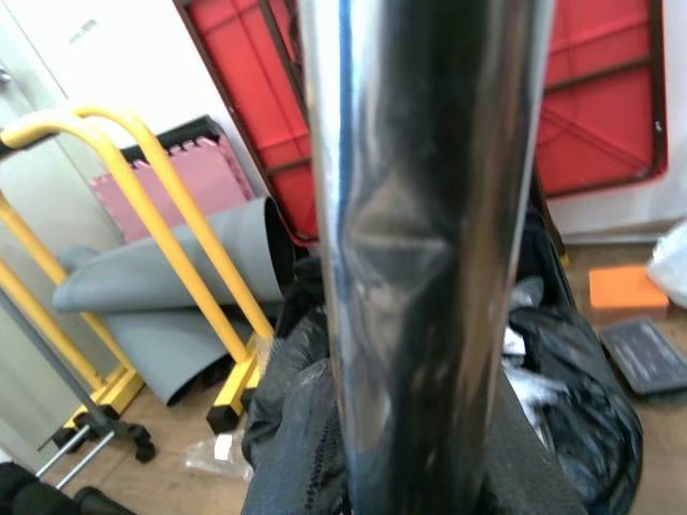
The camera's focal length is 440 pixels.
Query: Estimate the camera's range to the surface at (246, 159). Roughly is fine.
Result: It's about 118 cm away.
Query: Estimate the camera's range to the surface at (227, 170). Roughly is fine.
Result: It's about 115 cm away.
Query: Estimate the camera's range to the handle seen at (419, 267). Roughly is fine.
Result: It's about 5 cm away.
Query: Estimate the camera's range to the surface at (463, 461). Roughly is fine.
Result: It's about 6 cm away.
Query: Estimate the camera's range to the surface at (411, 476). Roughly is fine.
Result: It's about 6 cm away.
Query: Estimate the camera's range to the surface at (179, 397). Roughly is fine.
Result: It's about 111 cm away.
